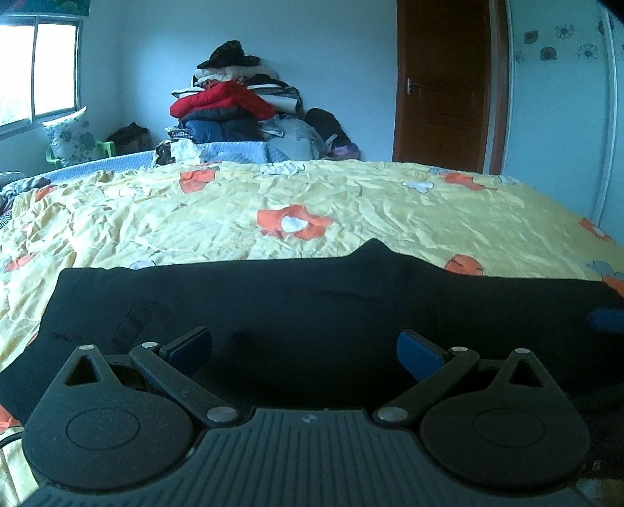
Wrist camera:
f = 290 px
1. The point at 220,295 or the point at 290,132, farther from camera?
The point at 290,132 is further.
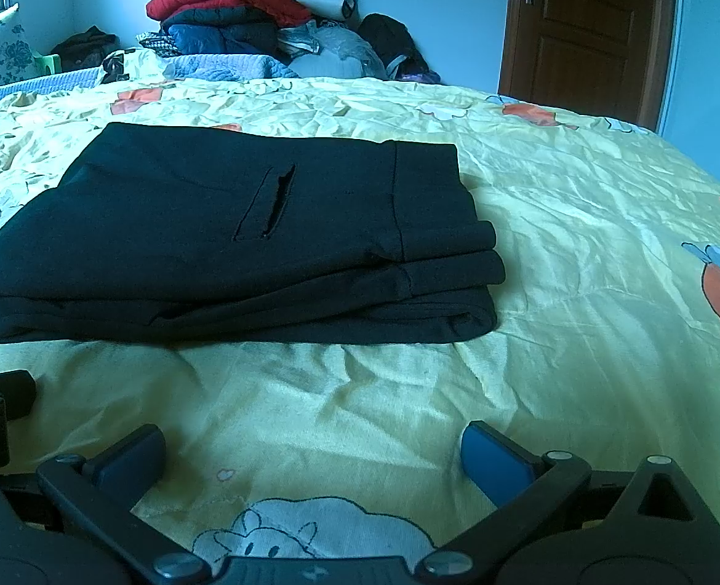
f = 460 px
2. The point at 82,258 or the point at 151,489, farther from camera?
The point at 82,258 is further.
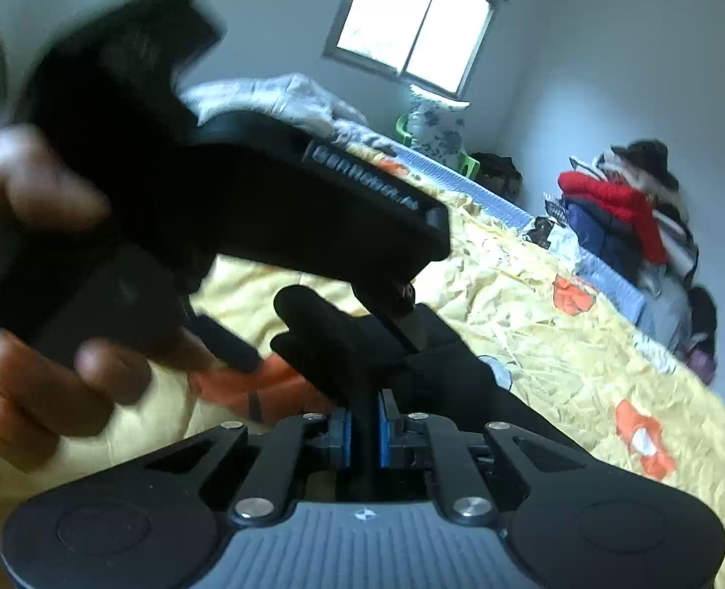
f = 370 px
3. The point at 672,222 or the point at 444,131, farther from camera?
The point at 444,131 is further.
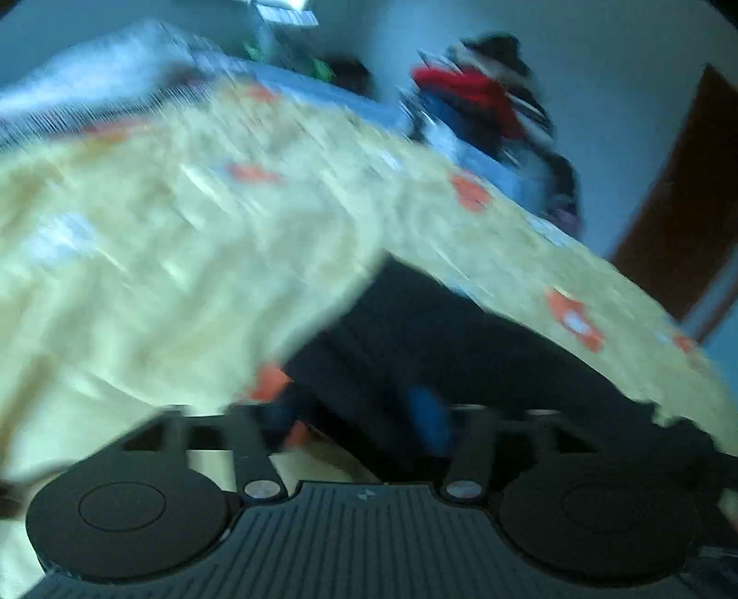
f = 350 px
4. The point at 101,249 or the point at 175,382, farther from camera?
The point at 101,249 is further.
